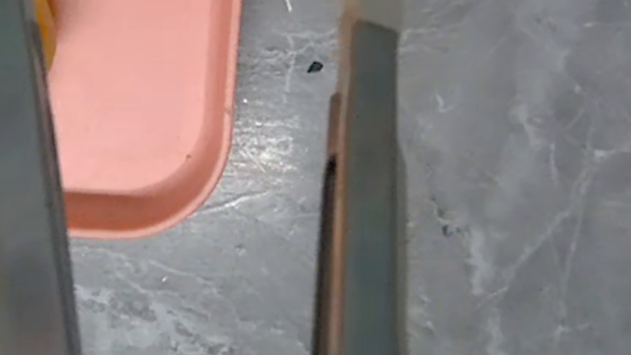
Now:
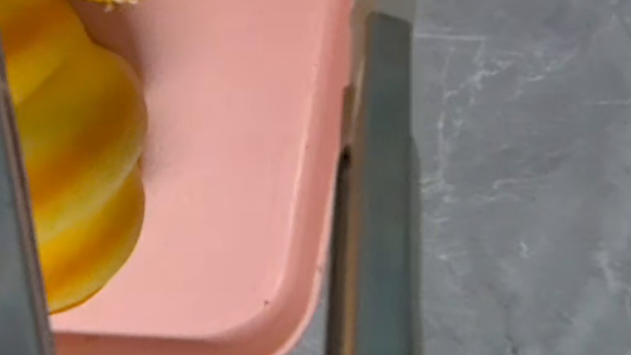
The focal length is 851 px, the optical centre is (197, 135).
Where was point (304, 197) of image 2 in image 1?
[214, 45]
